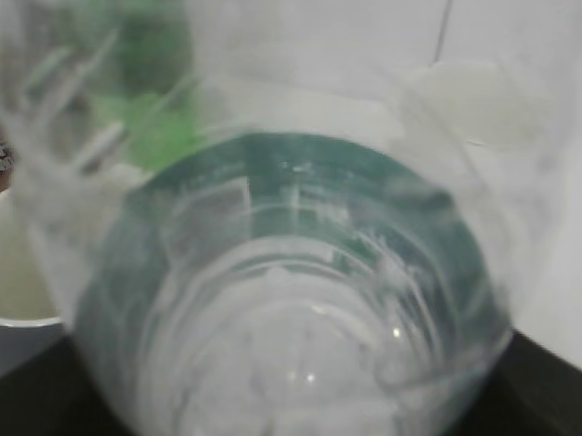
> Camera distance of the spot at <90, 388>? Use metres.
0.070
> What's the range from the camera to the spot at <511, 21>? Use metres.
0.304
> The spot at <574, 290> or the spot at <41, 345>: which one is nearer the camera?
spot at <41, 345>
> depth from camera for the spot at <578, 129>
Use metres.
0.337
